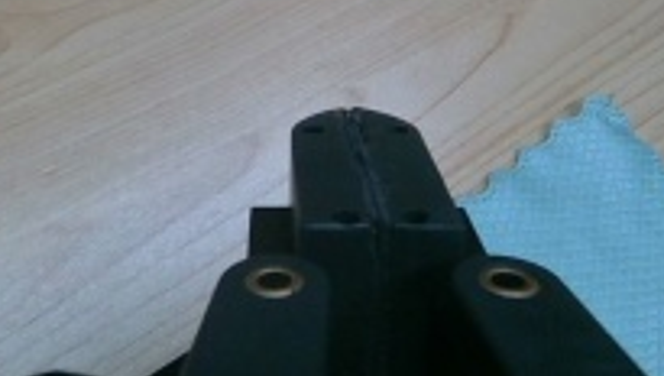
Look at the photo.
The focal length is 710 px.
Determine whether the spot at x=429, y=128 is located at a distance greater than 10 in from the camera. No.
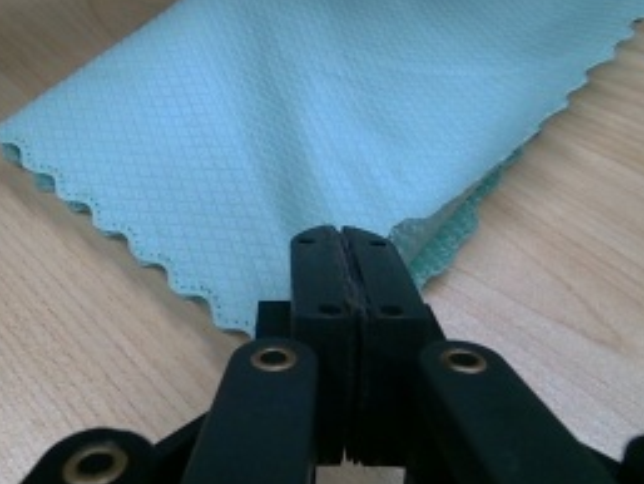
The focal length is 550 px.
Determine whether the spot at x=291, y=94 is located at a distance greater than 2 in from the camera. Yes.
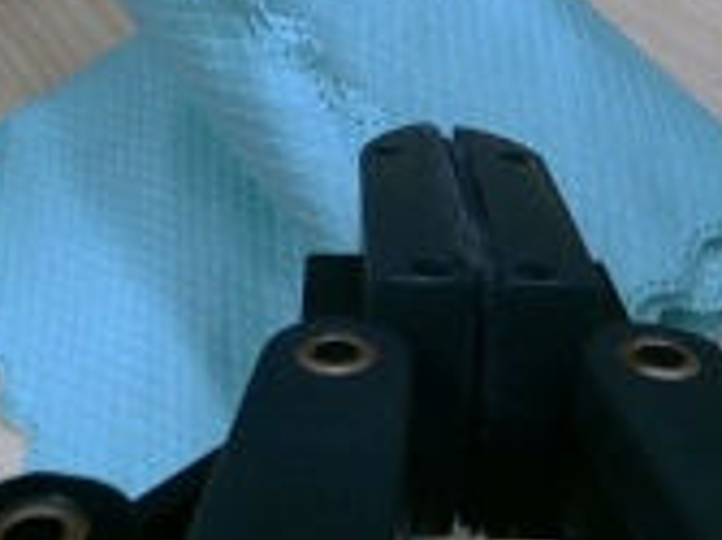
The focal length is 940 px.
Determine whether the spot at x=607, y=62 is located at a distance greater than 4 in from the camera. Yes.
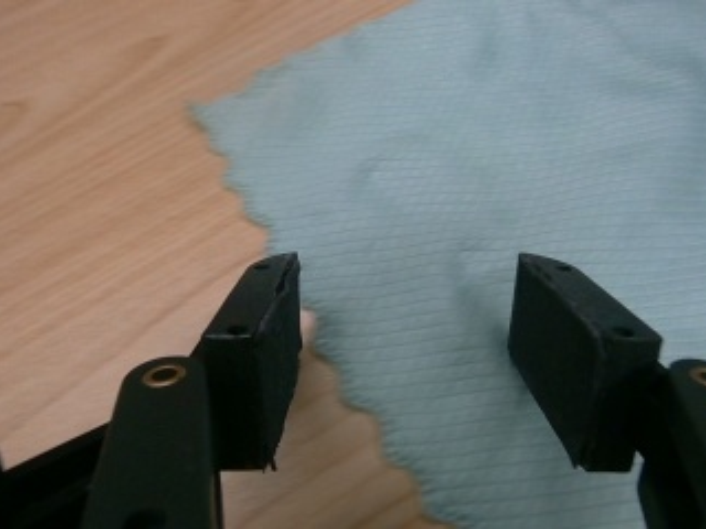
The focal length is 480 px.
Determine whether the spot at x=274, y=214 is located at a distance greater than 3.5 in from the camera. Yes.
